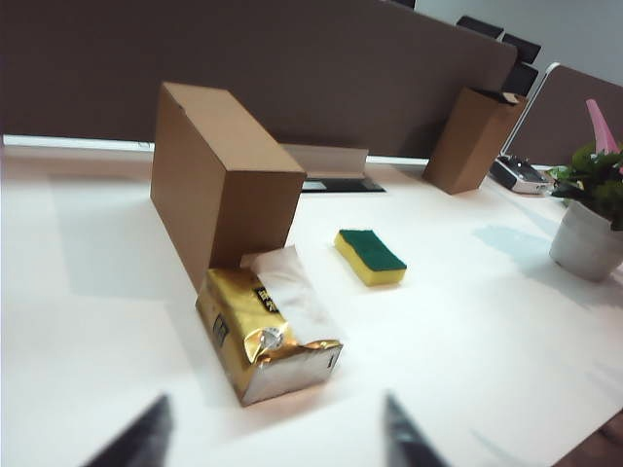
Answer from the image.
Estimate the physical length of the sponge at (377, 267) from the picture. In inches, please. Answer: Looks like 4.5 inches.
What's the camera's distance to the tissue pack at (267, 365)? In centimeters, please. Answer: The camera is 39.0 centimeters from the tissue pack at (267, 365).
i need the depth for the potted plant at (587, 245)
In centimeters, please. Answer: That's 87.8 centimeters.
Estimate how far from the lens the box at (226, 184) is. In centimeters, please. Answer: Roughly 42.5 centimeters.
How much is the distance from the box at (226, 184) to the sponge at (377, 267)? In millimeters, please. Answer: Close to 290 millimeters.
